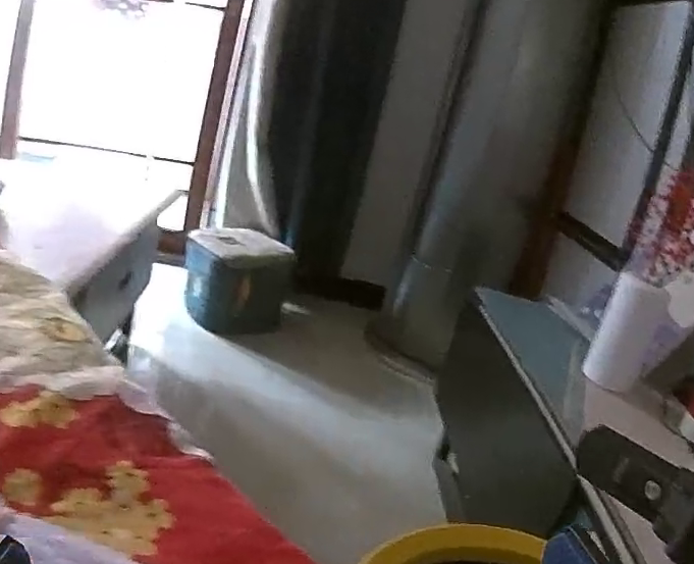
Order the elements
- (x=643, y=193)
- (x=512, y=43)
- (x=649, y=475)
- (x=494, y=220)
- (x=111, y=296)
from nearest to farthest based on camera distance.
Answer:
(x=649, y=475) < (x=111, y=296) < (x=643, y=193) < (x=512, y=43) < (x=494, y=220)

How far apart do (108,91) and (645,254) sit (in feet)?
6.402

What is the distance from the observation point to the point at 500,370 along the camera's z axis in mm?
1115

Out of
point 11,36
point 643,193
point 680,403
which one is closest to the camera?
point 680,403

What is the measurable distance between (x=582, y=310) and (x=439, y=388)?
37.6 cm

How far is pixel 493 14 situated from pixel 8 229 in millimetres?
1380

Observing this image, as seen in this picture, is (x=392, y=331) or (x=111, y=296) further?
(x=392, y=331)

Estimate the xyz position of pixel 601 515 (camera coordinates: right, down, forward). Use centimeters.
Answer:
(32.0, 27.3, 68.9)

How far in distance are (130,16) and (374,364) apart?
1550 millimetres

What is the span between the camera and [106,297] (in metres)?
1.174

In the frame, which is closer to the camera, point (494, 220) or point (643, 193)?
point (643, 193)

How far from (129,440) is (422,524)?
1022mm

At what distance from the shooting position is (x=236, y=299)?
5.838 ft

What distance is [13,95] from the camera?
6.854ft

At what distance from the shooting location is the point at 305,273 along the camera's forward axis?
2.131 metres

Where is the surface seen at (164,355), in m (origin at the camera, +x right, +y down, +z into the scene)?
(-0.481, 0.189, 1.604)

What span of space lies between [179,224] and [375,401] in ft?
3.646

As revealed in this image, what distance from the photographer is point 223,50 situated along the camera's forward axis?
7.004 feet

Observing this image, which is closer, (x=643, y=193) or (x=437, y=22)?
(x=643, y=193)

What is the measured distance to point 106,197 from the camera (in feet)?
4.561

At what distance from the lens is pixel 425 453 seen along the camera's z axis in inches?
58.41

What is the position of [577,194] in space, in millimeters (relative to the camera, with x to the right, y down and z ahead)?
(710, -284, 1842)

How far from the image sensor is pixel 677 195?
112.6 centimetres
